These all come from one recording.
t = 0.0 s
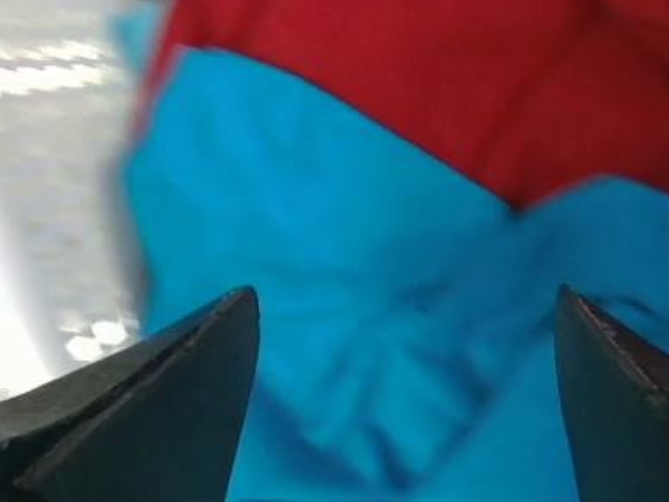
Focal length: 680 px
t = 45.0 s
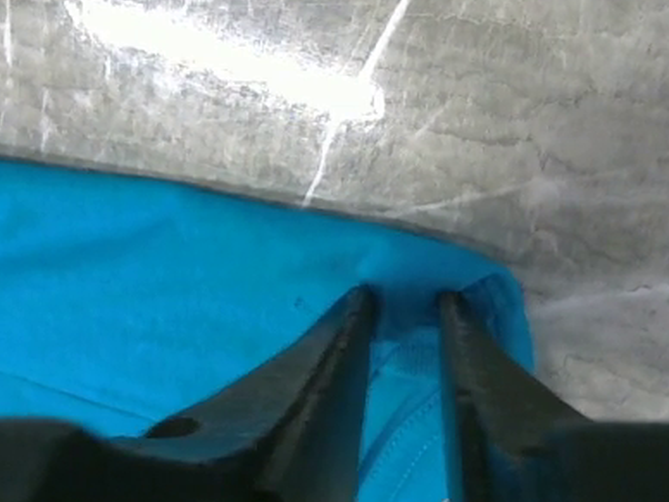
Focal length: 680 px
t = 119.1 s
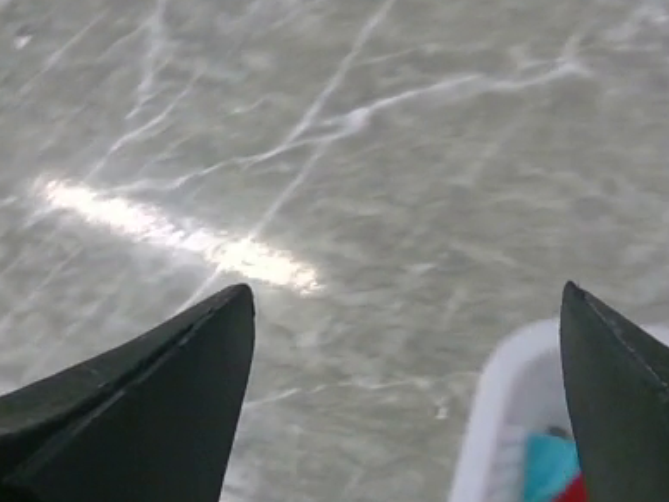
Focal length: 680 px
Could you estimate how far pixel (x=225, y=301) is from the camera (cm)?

13.8

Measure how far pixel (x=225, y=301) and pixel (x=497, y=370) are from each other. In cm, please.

17.5

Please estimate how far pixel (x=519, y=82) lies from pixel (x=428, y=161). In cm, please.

7.8

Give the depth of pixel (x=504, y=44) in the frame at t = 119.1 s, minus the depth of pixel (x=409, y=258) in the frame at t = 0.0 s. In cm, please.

20.9

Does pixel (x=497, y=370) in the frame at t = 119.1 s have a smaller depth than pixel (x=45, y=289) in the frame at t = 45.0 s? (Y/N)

N

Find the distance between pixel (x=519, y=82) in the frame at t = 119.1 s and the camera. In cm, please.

41.4

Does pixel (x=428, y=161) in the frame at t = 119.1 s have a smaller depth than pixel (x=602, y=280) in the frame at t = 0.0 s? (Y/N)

N

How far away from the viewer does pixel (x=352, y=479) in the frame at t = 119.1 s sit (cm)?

38.4

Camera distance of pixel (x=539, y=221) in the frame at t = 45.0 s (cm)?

13.4

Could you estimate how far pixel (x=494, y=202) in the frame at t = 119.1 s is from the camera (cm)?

40.2

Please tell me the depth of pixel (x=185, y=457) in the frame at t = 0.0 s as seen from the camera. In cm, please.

11.0

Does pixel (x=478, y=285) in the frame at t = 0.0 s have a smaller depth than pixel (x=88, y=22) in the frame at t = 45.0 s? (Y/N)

N

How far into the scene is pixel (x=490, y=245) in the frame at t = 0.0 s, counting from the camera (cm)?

20.6

